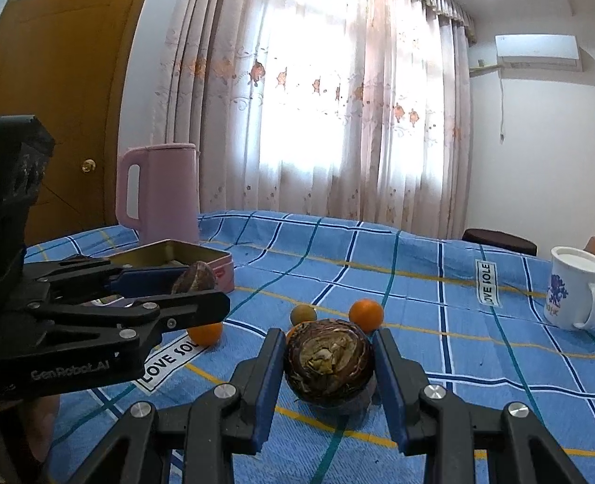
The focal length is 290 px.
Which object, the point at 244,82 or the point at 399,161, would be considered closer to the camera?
the point at 244,82

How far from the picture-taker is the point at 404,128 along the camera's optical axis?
68.09 inches

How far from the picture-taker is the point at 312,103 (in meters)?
1.365

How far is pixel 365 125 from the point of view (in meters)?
1.482

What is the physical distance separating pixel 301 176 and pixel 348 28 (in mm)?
958

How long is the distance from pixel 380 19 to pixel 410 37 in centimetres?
32.5

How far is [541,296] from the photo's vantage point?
323mm

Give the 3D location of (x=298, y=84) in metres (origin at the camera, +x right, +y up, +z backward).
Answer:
(-0.012, 0.796, -1.304)

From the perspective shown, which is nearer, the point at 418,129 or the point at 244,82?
the point at 244,82

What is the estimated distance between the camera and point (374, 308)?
0.278 m

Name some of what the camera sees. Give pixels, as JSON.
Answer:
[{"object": "tin", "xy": [216, 263]}]

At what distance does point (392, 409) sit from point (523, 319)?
350 mm

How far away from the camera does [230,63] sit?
1.086m

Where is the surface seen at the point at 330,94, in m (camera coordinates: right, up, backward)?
(0.162, 0.798, -1.404)

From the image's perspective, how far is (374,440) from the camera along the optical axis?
14.5 cm

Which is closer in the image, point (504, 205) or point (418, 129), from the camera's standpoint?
point (418, 129)

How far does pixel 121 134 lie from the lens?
3.318ft

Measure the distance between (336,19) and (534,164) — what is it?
1897 mm
